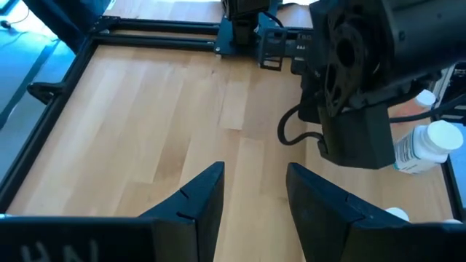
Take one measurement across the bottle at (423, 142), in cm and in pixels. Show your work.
Real span ≈ 5.5 cm
Endpoints: (416, 126), (435, 165)
Span in pixels = √((435 − 416)² + (165 − 126)²) = 43 px
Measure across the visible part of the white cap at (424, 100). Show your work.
Real span ≈ 2.5 cm
Endpoints: (419, 105), (432, 93)
Span in pixels = √((432 − 419)² + (105 − 93)²) = 18 px
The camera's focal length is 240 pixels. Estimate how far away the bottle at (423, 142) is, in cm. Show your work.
Distance from the camera = focal length × real span / span in pixels = 240 × 5.5 / 43 = 30.7 cm
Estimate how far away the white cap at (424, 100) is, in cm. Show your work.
Distance from the camera = focal length × real span / span in pixels = 240 × 2.5 / 18 = 33.3 cm
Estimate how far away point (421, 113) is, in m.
0.359
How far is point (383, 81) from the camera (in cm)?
15.1
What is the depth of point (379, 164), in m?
0.193
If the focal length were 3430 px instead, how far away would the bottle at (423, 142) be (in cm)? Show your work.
Distance from the camera = focal length × real span / span in pixels = 3430 × 5.5 / 43 = 438.7 cm
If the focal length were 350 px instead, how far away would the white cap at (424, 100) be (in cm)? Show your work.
Distance from the camera = focal length × real span / span in pixels = 350 × 2.5 / 18 = 48.6 cm
